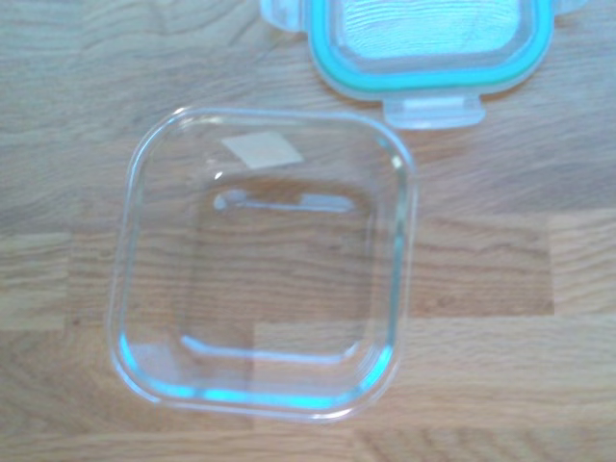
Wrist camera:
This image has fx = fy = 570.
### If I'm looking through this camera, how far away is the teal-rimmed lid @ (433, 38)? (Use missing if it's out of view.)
31.3 cm

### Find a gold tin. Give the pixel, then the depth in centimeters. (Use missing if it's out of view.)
missing

